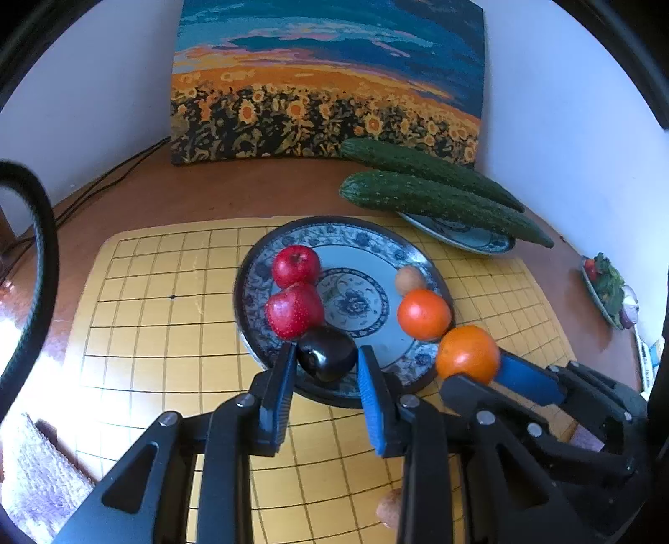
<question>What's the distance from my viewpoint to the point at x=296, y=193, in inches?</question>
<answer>About 10.1 in</answer>
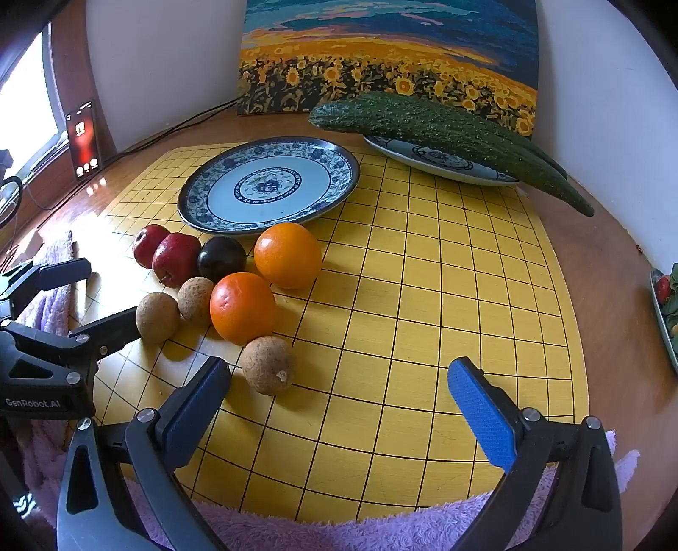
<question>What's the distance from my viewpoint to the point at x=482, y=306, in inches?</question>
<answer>About 5.3 in</answer>
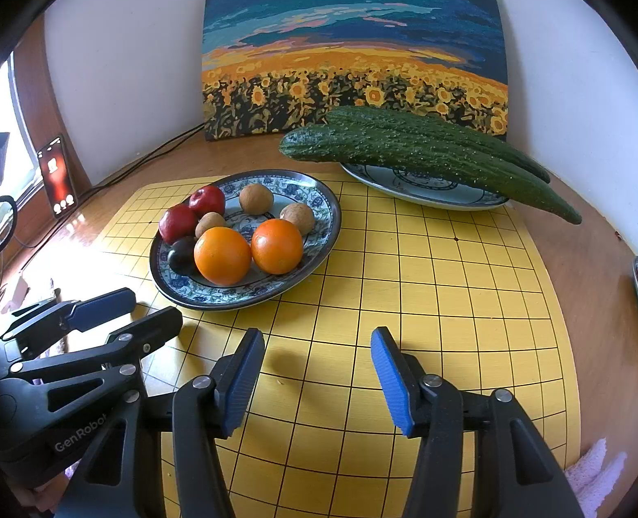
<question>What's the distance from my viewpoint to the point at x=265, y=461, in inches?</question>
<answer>About 3.4 in</answer>
